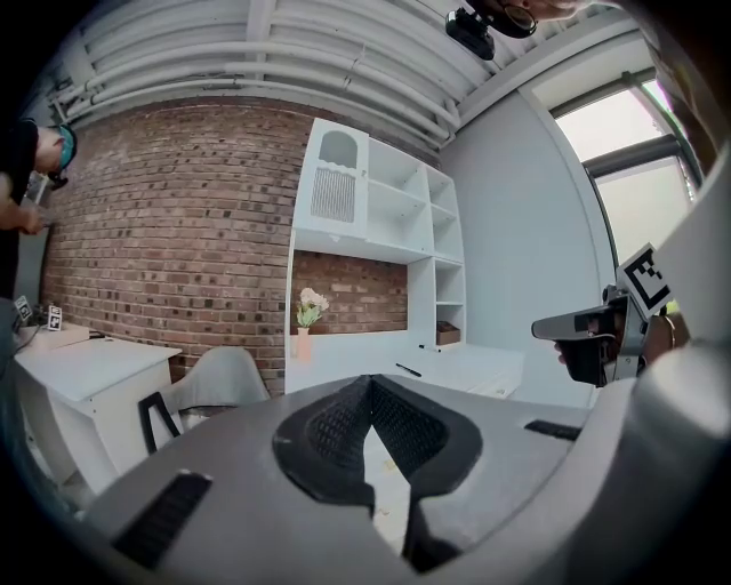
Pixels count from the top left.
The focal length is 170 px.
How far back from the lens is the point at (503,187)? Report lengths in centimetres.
Maybe 93 cm.

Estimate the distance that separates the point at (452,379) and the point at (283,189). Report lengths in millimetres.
Around 1230 mm, point to point.

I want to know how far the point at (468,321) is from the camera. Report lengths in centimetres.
About 111 cm from the camera.

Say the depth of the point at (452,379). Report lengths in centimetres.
The camera is 49 cm from the point at (452,379).

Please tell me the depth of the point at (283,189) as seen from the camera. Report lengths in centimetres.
Roughly 87 cm.

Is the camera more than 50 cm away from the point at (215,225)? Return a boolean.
True

